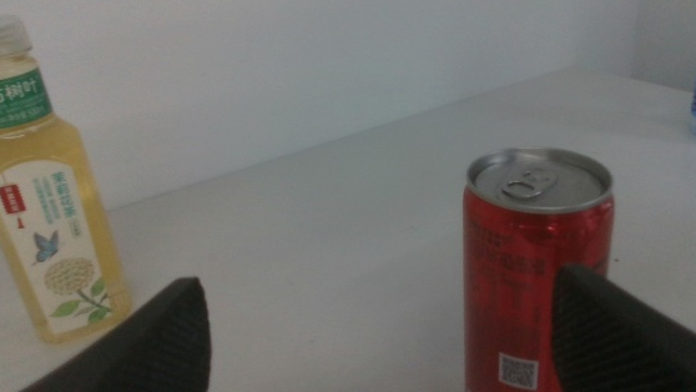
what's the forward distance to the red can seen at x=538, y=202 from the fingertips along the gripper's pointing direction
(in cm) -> 8.7 cm
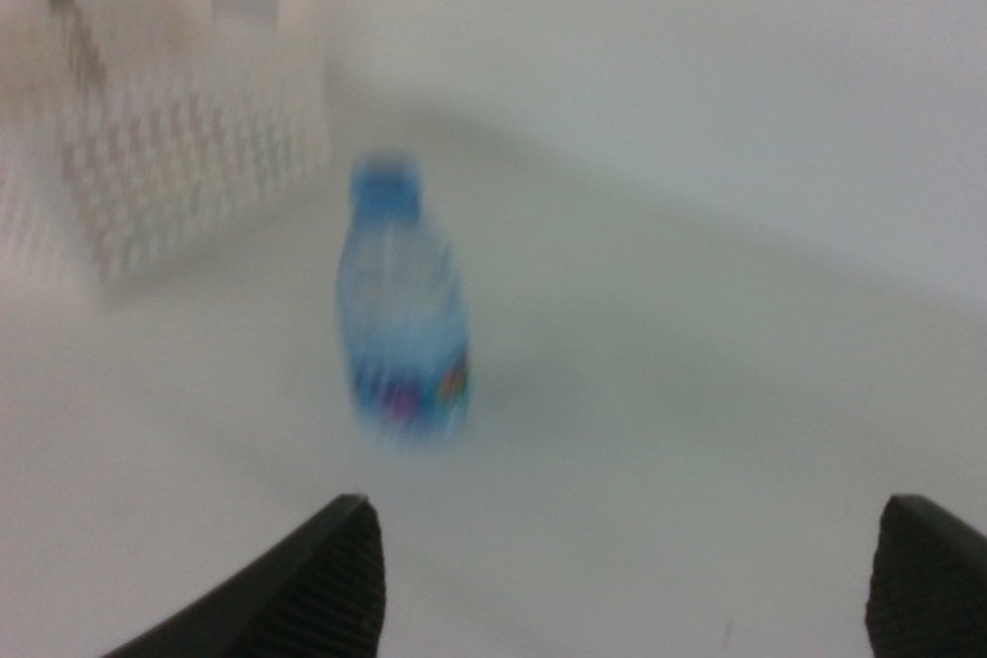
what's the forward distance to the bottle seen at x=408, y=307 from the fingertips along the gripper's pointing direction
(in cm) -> 26.8 cm
